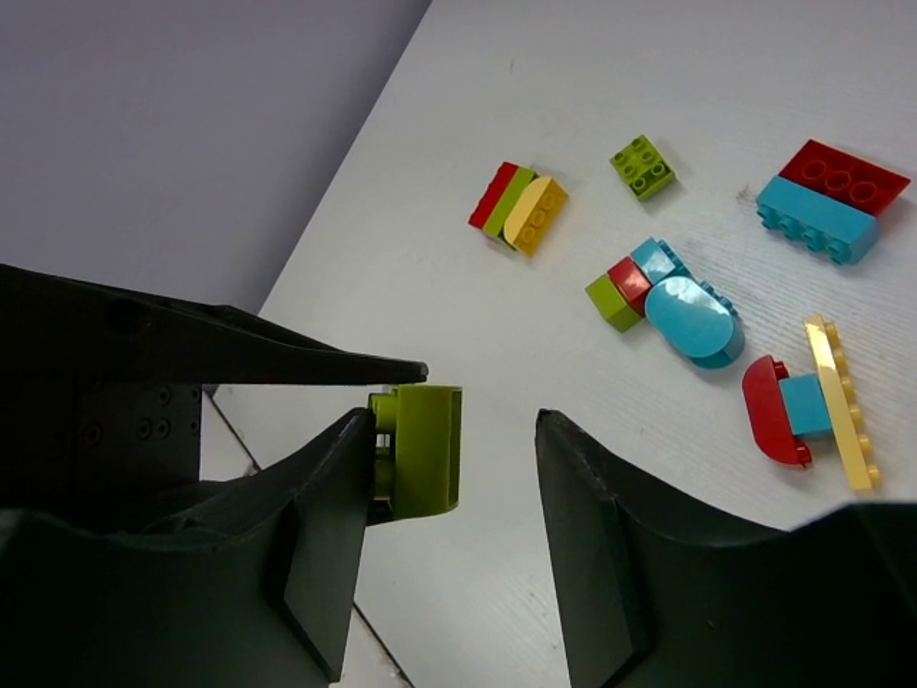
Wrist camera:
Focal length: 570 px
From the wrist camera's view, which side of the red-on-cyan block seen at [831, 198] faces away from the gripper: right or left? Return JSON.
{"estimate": "right"}

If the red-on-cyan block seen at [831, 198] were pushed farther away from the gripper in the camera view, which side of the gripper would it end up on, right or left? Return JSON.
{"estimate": "right"}

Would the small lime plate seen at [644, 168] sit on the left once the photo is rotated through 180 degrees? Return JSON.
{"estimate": "yes"}

